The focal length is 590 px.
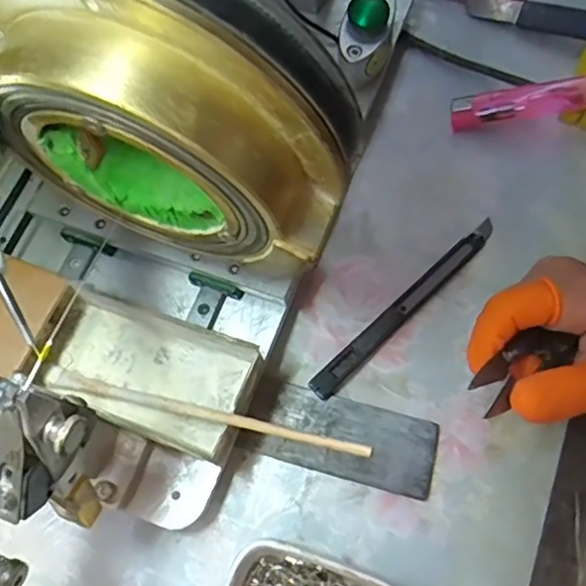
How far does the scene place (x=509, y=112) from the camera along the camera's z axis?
336mm

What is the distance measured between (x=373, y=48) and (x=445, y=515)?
0.818 ft

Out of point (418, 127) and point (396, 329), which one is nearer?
point (396, 329)

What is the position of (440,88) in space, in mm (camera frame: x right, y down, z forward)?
(93, -129, 363)

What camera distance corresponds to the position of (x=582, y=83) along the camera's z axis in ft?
1.048

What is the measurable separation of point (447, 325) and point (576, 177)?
0.122m

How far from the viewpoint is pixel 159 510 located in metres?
0.276

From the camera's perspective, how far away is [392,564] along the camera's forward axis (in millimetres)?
280

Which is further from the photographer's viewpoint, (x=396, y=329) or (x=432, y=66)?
(x=432, y=66)

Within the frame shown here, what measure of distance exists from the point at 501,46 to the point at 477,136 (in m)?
0.083

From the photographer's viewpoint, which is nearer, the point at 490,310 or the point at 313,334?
the point at 490,310

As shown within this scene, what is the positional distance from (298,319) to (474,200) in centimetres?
12.4

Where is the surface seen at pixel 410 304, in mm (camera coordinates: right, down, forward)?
(64, 6, 315)

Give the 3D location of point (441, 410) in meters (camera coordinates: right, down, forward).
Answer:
(0.077, 0.061, 0.300)

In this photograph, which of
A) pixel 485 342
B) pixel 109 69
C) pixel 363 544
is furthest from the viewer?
pixel 363 544

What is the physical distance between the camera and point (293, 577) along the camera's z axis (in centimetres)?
26.6

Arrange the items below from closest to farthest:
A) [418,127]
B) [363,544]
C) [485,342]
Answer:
1. [485,342]
2. [363,544]
3. [418,127]

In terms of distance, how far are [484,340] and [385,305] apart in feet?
0.257

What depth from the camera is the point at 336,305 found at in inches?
12.60

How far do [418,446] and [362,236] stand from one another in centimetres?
11.8

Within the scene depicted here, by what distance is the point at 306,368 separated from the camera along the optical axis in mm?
313

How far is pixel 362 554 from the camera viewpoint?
282 mm

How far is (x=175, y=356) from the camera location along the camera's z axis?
29.5 cm
